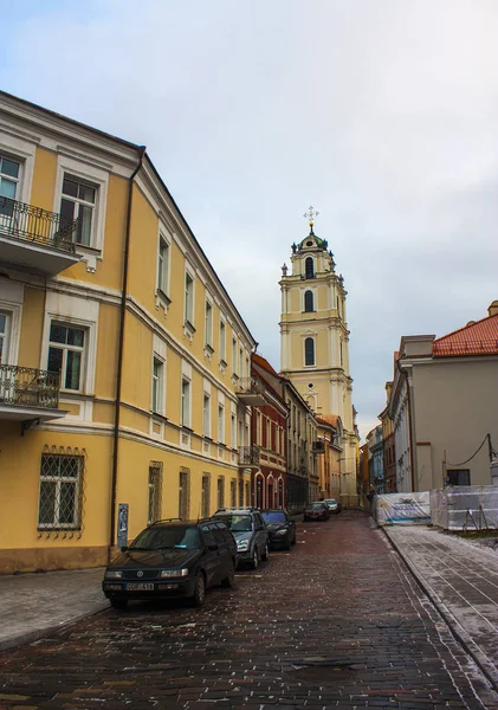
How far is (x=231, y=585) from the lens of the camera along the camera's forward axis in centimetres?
1280

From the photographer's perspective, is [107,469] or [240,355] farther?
[240,355]

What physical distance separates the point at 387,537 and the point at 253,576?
44.7 ft

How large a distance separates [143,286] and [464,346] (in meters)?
25.3

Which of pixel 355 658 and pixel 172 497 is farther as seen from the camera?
pixel 172 497

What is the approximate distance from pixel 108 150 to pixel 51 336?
215 inches

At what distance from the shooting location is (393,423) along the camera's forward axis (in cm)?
6091

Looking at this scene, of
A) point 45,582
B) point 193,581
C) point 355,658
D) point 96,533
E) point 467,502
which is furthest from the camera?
point 467,502

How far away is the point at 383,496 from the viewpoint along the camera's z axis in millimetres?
34312

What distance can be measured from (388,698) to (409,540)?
18.9 meters

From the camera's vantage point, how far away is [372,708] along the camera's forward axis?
5273 mm

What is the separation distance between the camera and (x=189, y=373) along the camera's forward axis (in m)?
23.2

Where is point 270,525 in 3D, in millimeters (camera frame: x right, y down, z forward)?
(752, 6037, 21938)

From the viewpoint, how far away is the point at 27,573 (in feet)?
45.8

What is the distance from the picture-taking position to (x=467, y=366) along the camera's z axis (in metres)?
36.8

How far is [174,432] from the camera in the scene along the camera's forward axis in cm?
2083

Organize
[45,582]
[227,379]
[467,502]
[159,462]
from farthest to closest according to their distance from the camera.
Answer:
[227,379] → [467,502] → [159,462] → [45,582]

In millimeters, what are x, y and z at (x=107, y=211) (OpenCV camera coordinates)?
(-3878, -3926, 16969)

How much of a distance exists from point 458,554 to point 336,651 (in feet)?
38.2

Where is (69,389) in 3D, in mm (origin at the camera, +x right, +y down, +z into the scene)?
(-4503, 874, 15555)

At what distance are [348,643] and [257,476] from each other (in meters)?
29.1

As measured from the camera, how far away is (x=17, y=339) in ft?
48.1

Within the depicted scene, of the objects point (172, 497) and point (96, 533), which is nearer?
point (96, 533)
